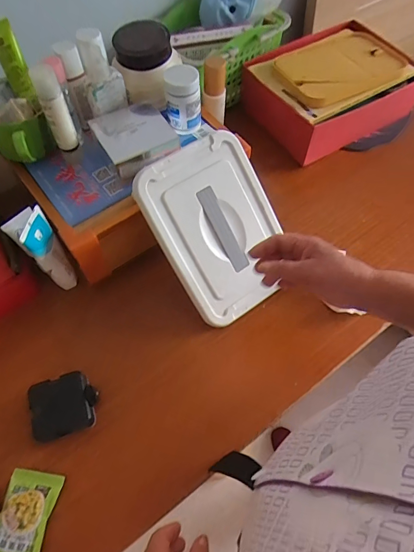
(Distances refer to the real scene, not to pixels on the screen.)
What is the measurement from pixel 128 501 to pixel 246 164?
477mm

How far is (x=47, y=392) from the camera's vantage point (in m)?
0.507

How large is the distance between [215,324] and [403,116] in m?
0.566

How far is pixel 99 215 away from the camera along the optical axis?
54.4 cm

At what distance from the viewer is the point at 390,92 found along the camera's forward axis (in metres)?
0.701

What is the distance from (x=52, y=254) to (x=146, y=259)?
129mm

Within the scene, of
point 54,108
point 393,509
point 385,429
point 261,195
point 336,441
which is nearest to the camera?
point 393,509

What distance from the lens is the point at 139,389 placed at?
0.542 metres

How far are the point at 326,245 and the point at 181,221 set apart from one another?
0.199 metres

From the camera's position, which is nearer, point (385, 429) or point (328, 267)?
point (385, 429)

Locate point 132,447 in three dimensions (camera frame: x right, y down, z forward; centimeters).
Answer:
(-9.7, 22.4, 50.6)

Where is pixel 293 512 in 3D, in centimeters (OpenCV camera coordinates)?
(5.5, 15.1, 24.7)

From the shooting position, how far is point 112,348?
0.558m

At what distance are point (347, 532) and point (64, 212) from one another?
49.6cm

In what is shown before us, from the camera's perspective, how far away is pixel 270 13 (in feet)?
2.581

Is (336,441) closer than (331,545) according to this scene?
No

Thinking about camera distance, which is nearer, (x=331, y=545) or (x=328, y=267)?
(x=331, y=545)

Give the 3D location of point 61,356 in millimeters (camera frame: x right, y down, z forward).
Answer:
(-206, 115, 552)

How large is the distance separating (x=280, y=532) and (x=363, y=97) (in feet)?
2.335

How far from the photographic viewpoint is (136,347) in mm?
559

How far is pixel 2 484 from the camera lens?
47.7 centimetres

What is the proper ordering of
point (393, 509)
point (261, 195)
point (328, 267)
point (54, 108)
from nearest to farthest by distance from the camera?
point (393, 509), point (328, 267), point (54, 108), point (261, 195)

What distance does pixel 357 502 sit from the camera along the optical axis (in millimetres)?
204
